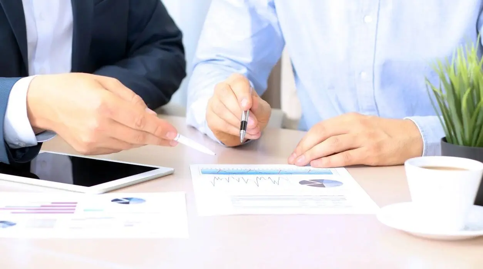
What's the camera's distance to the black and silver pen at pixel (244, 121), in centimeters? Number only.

103.6

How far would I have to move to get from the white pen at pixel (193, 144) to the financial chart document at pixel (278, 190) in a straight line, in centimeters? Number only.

16.0

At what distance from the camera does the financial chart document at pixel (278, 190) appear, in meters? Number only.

0.868

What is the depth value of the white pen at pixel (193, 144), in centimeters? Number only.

98.0

